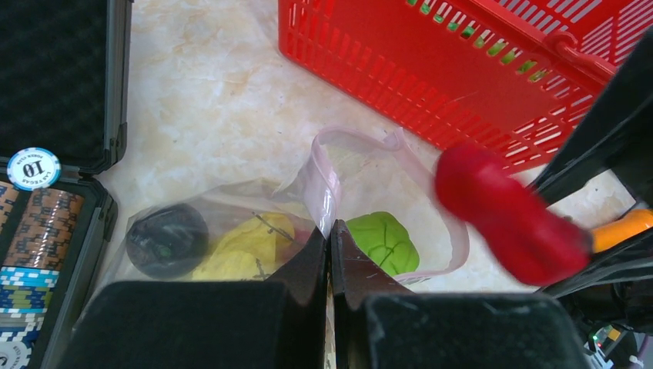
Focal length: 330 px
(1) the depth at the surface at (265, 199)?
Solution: approx. 0.403 m
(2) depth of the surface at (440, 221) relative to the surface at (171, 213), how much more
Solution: approx. 0.100 m
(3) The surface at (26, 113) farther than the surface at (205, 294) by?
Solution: approx. 0.273 m
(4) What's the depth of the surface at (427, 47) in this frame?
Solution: approx. 0.348 m
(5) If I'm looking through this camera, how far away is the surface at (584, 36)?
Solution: approx. 0.512 m
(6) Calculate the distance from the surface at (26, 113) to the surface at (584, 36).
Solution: approx. 0.728 m
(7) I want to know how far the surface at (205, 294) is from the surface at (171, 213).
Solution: approx. 0.370 m
